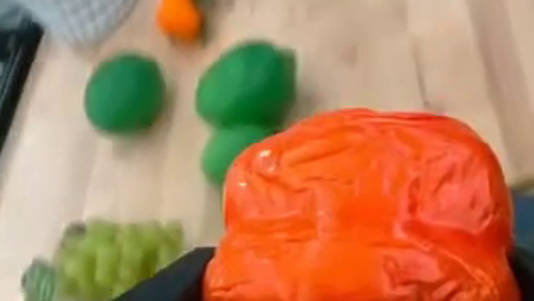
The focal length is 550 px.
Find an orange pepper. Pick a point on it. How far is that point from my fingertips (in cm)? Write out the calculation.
Where the fingertips would meet: at (355, 277), depth: about 11.0 cm
Orange pepper: at (361, 300), depth: about 8.2 cm
Forward = object depth - fingertip depth = 8.2 - 11.0 = -2.8 cm
Right of the fingertips: about -0.1 cm
Down from the fingertips: about -0.1 cm
Total distance = sqrt(forward^2 + right^2 + down^2) = sqrt((-2.8)^2 + (-0.1)^2 + (-0.1)^2) = 2.8 cm
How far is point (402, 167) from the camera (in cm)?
9.3
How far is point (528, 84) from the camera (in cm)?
37.2
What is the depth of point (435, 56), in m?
0.420
